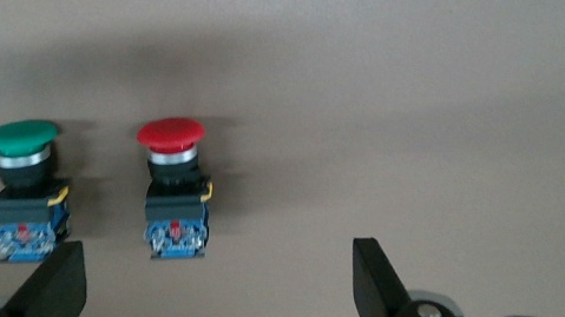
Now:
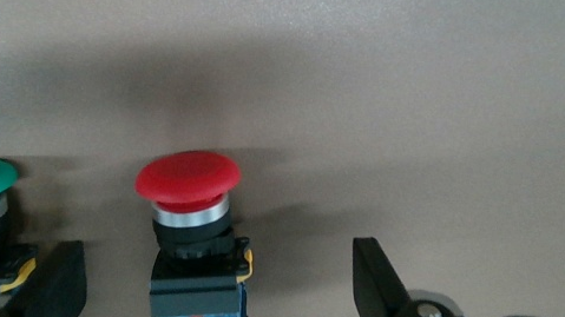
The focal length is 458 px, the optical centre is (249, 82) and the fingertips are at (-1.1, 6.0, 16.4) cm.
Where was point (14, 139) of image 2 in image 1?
[53, 108]
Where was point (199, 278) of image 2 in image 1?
[177, 197]
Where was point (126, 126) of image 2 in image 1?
[131, 99]
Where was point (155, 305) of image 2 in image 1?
[148, 214]
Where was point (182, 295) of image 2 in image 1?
[166, 207]
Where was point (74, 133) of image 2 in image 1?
[94, 104]
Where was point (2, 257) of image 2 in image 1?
[47, 184]
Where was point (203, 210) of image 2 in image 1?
[180, 153]
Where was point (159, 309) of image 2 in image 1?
[151, 216]
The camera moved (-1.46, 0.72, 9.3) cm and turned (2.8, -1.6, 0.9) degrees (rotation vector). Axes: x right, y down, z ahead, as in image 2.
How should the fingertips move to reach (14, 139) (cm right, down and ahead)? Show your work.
In image 1: (53, 108)
Lens distortion: small
Corrected for the turn = (53, 108) rotated by (-2.8, 1.6, -0.9) degrees = (68, 133)
Parallax in x = 68 - 14 = 54 px
Pixels from centre = 68 - 249 = -181 px
Depth = (focal length · move right - pixels from centre · move ahead) / parallax = (458 · (-1.46) - (-181) · 9.3) / 54 = (-668.68 - (-1683.3)) / 54 = 1014.62 / 54 = 18.8 cm
Right of the camera = (x - centre x) · depth / focal length = (14 - 249) · 18.8 / 458 = -9.6 cm
Down from the camera = (y - centre y) · depth / focal length = (139 - 82) · 18.8 / 458 = 2.3 cm
Offset = (right, down, depth) - fingertips = (-9.6, 2.3, 18.8) - (-1.1, 6.0, 16.4) = (-8.5, -3.7, 2.4) cm
Between the fingers? no
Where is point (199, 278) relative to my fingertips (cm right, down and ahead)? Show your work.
In image 1: (177, 197)
Lens distortion: small
Corrected for the turn = (177, 197) rotated by (-2.8, 1.6, -0.9) degrees = (191, 222)
Parallax in y = 222 - 278 = -56 px
Pixels from centre = 222 - 82 = 140 px
Depth = (focal length · move down - pixels from centre · move ahead) / parallax = (458 · 0.72 - 140 · 9.3) / (-56) = (329.76 - 1302) / (-56) = -972.24 / (-56) = 17.4 cm
Right of the camera = (x - centre x) · depth / focal length = (199 - 249) · 17.4 / 458 = -1.9 cm
Down from the camera = (y - centre y) · depth / focal length = (278 - 82) · 17.4 / 458 = 7.4 cm
Offset = (right, down, depth) - fingertips = (-1.9, 7.4, 17.4) - (-1.1, 6.0, 16.4) = (-0.8, 1.4, 1.0) cm
Between the fingers? maybe
